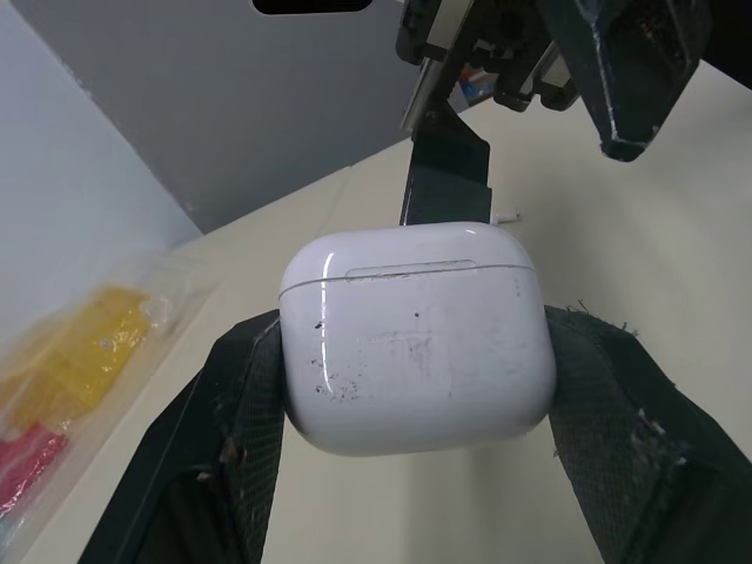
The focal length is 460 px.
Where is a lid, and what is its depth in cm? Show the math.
Location: (435, 247)
Edges: (290, 264), (518, 242)
Size in pixels = sqrt((518 - 290)^2 + (264 - 242)^2) = 229 px
Actual size: about 4.5 cm
Distance = focal length * actual size / size in pixels = 460 * 4.5 / 229 = 9.0 cm
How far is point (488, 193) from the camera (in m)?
0.14
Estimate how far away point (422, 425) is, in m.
0.08
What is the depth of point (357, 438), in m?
0.08
